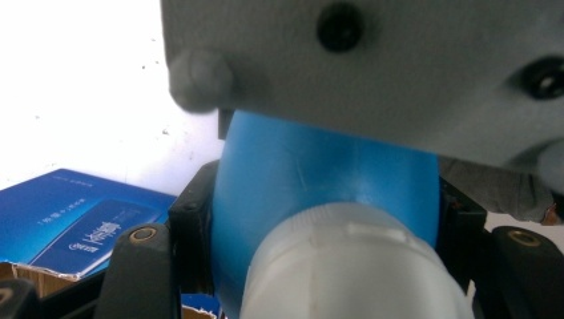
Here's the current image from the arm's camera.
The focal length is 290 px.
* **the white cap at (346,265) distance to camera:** 51 millimeters
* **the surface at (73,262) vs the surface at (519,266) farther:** the surface at (73,262)
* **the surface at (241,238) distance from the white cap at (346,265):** 31 millimeters
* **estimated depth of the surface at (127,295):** 53 millimeters
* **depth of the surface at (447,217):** 80 millimeters
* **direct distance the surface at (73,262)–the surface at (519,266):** 276 millimeters
